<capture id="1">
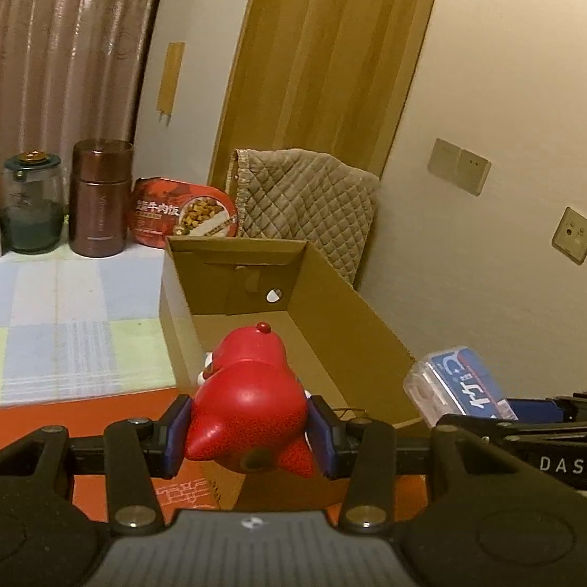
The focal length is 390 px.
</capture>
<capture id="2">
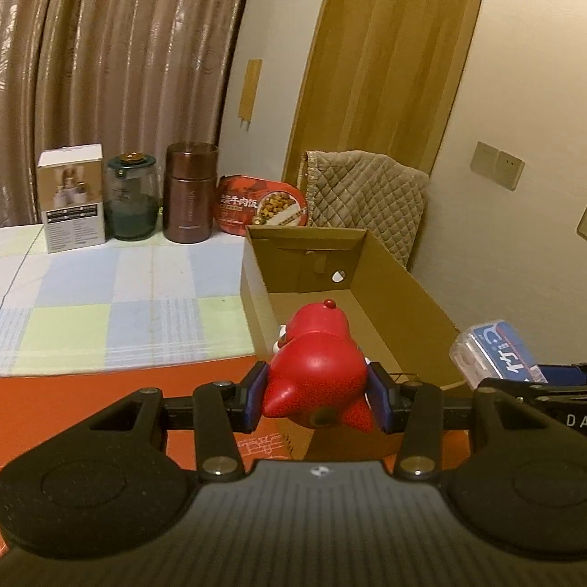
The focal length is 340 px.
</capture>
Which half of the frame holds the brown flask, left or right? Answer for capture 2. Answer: Left.
